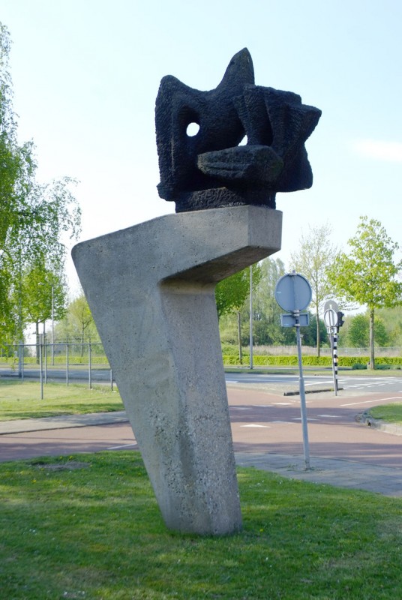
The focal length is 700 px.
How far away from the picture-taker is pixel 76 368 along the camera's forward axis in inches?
2152

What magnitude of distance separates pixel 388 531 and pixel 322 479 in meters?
3.27

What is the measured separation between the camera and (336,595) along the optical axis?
15.3 feet

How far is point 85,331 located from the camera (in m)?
69.2

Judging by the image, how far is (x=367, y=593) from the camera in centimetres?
470

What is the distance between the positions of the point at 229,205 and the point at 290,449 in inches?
312

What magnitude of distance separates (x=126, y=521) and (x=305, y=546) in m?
1.78

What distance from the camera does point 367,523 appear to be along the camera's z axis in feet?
21.6

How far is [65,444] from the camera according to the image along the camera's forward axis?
1369 cm

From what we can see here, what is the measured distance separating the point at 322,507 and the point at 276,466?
3514 millimetres

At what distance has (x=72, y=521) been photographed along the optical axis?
6.67 metres

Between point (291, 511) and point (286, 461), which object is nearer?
point (291, 511)

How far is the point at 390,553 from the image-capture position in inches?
219

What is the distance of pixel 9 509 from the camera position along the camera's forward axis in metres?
7.23

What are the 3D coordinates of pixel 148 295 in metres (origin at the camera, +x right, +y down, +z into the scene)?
(-0.47, -0.04, 6.30)

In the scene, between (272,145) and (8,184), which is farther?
(8,184)

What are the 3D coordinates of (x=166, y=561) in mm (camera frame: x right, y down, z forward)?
(-259, 1986, 5332)

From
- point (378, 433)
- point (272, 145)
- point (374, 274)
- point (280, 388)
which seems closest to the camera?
point (272, 145)

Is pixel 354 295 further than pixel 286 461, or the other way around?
pixel 354 295

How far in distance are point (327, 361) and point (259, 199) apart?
4703cm

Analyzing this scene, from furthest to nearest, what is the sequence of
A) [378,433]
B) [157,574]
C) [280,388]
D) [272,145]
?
1. [280,388]
2. [378,433]
3. [272,145]
4. [157,574]

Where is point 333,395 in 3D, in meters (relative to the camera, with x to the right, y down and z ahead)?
(4.78, 3.45, 25.34)

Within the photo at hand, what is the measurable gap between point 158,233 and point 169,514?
249cm
